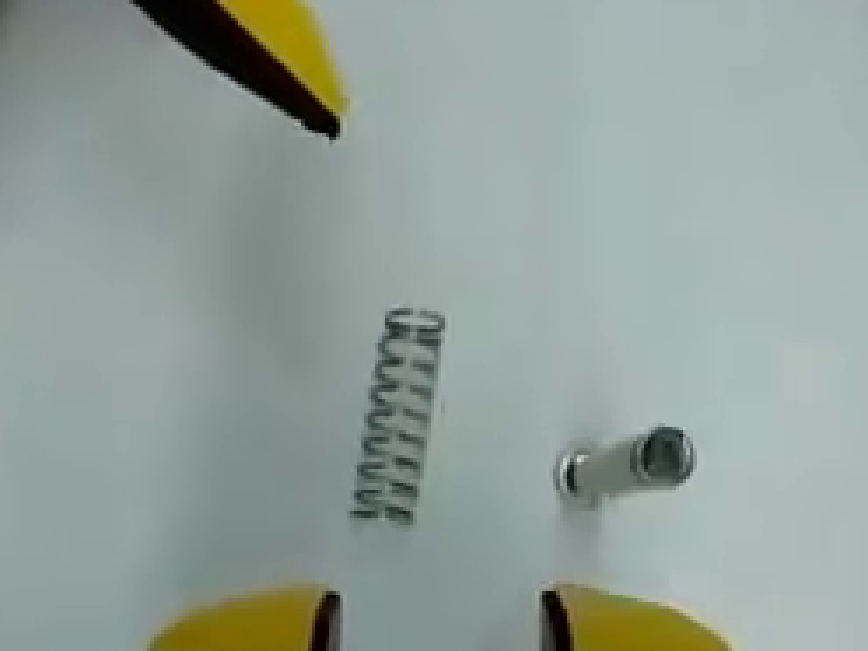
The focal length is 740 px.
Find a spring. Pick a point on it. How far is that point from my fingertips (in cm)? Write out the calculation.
Where the fingertips would meet: at (435, 611), depth ≈ 12.5 cm
Spring: at (393, 418), depth ≈ 18.1 cm
Ahead = object depth − fingertip depth = 18.1 − 12.5 = 5.6 cm
Right of the fingertips ≈ -0.9 cm
Down from the fingertips ≈ -2.6 cm
Straight-line distance = √(ahead² + right² + down²) = √(5.6² + (-0.9)² + (-2.6)²) = 6.2 cm
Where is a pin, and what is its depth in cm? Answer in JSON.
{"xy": [628, 463], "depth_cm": 12.7}
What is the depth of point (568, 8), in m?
0.226
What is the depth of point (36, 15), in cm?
22.1
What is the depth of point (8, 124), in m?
0.207
